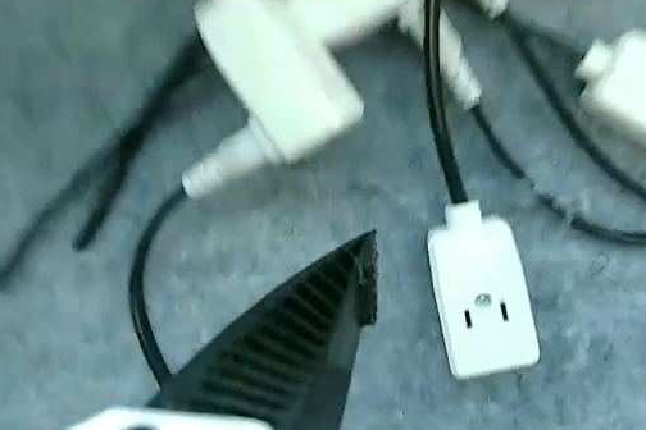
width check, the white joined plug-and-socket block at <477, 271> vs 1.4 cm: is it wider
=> Yes
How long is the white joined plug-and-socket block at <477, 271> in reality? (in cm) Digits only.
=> 5.4
